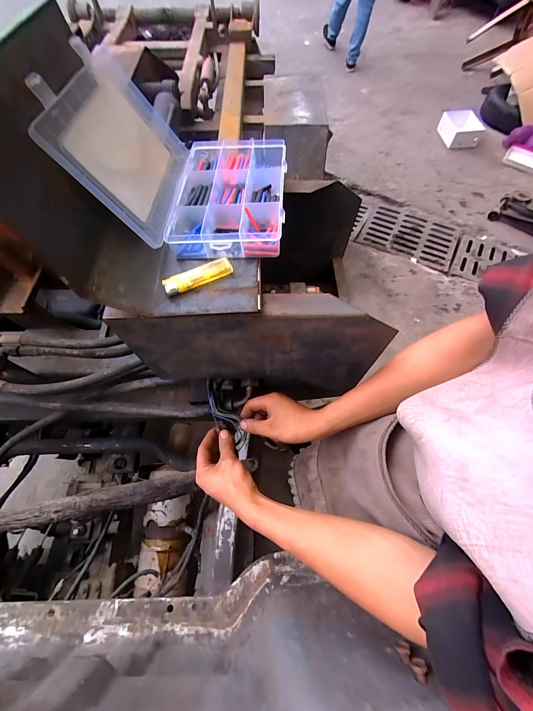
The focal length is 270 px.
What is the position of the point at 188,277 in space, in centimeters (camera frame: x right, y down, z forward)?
(-8.7, -8.7, 30.8)

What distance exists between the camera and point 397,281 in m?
1.827

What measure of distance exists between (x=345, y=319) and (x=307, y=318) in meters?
0.044

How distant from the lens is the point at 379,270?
1.861 metres

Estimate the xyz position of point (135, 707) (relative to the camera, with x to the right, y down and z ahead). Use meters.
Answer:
(-0.135, 0.363, 0.283)

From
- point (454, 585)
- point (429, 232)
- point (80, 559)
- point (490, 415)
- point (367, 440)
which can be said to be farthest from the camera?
point (429, 232)

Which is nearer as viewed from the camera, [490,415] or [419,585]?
[419,585]

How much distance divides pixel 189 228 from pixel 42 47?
0.616 ft

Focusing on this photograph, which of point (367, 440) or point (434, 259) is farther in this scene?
point (434, 259)

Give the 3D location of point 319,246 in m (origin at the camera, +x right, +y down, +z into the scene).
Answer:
(0.106, -0.218, 0.552)

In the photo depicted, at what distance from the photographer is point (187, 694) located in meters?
0.304

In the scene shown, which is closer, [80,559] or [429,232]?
[80,559]

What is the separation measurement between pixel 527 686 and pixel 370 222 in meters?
2.393

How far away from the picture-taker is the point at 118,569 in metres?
0.838

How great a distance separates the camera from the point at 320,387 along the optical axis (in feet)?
1.689

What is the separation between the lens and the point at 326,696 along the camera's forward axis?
263 millimetres

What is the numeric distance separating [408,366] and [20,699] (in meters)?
0.577

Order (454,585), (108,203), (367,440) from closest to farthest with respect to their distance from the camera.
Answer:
(454,585)
(108,203)
(367,440)

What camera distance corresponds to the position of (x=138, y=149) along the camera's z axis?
1.106 feet

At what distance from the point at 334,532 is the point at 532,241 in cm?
258.6

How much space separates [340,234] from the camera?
52.8 cm

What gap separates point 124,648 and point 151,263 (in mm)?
627

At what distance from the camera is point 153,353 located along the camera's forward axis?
38.3 cm
